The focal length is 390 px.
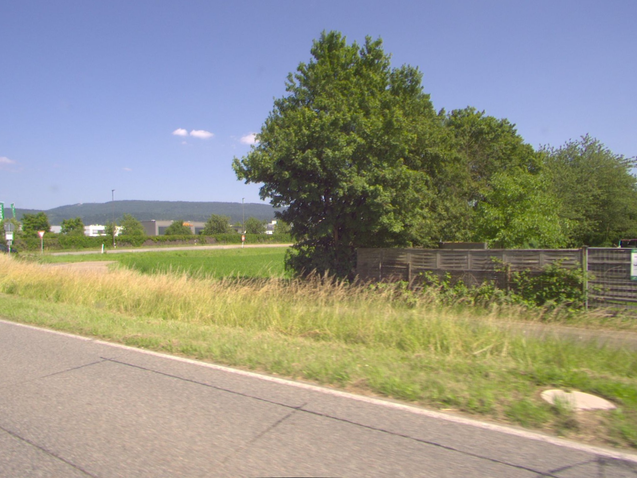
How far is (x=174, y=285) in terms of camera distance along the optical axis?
422 inches

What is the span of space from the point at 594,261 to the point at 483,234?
7.84m

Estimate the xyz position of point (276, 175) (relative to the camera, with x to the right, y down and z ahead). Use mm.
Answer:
(-1282, -1833, 11777)

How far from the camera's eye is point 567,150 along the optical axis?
4803 centimetres

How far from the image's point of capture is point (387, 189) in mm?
12634

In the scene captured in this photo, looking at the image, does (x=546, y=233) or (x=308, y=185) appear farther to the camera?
(x=546, y=233)

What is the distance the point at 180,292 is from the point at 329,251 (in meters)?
7.21

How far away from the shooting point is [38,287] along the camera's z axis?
12.1m

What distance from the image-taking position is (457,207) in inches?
814

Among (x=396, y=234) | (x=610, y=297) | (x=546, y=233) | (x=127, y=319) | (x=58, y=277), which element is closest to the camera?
(x=127, y=319)

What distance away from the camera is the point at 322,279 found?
50.6ft

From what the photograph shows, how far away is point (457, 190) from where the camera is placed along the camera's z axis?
21.7 meters

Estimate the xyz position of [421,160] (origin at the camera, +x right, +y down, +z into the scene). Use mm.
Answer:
(5157, -3810, 20125)

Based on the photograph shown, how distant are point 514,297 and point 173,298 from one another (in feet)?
32.4

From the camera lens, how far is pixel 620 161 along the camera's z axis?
4319 centimetres

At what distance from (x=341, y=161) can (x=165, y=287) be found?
5913 mm

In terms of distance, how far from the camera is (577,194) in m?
40.6

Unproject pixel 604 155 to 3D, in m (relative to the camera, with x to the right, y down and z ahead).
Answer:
(31.28, -8.79, 44.93)

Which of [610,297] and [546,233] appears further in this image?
[546,233]

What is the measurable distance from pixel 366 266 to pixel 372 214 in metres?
2.37

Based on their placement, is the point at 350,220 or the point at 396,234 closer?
the point at 350,220

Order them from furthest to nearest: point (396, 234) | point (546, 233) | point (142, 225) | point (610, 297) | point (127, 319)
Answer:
point (142, 225) > point (546, 233) > point (396, 234) > point (610, 297) > point (127, 319)

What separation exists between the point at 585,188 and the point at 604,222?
1232cm
